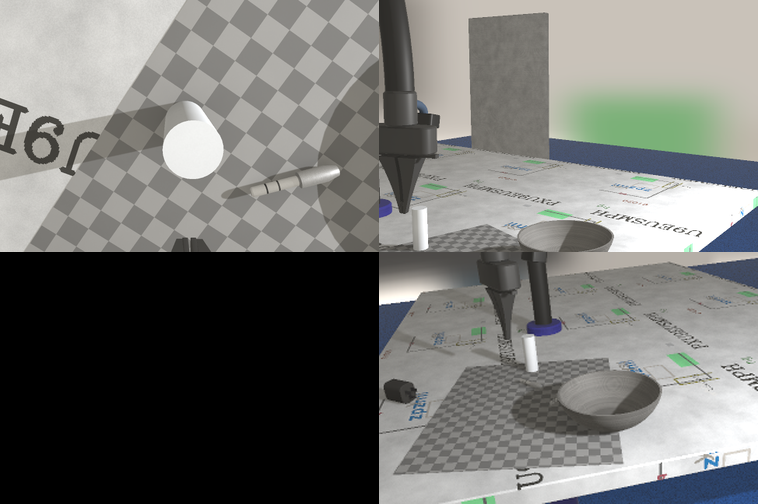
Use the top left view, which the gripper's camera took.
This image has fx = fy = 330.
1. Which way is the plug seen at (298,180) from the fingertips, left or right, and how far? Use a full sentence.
Measured left/right from the fingertips, the plug seen at (298,180) sits 0.071m to the right.
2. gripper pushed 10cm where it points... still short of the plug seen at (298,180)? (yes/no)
No.
